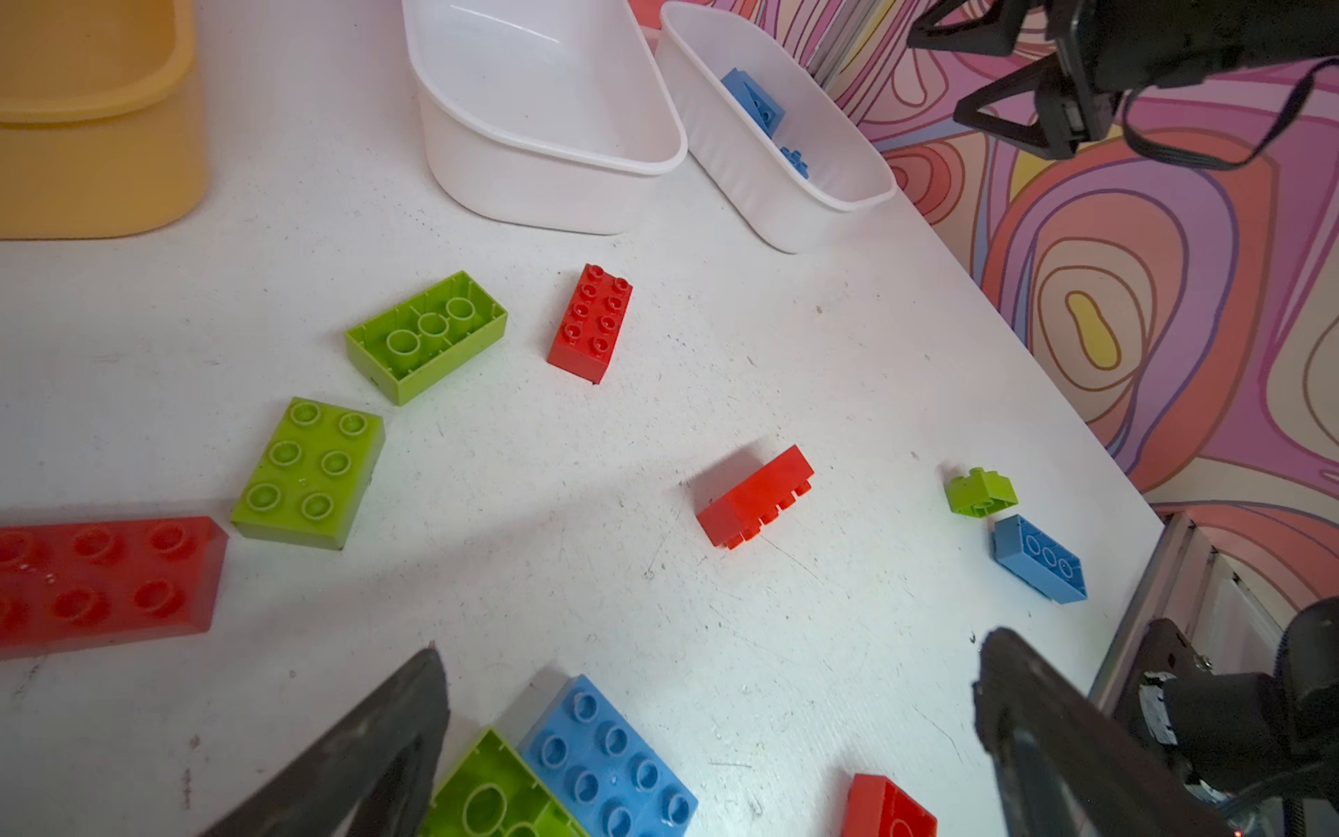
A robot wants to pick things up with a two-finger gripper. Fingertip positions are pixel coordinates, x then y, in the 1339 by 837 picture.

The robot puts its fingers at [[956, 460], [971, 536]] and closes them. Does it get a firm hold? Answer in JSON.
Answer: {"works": true}

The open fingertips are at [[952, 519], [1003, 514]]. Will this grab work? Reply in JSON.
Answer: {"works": false, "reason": "blocked"}

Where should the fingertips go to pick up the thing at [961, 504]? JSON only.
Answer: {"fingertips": [[962, 472], [979, 527]]}

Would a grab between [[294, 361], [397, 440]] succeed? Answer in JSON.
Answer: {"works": false, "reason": "slips"}

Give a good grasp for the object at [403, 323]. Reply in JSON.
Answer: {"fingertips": [[389, 296], [476, 400]]}

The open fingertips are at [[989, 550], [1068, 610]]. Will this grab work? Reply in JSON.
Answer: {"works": true}

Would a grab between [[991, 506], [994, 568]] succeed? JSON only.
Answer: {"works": false, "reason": "blocked"}

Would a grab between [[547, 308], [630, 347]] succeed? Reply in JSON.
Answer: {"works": true}

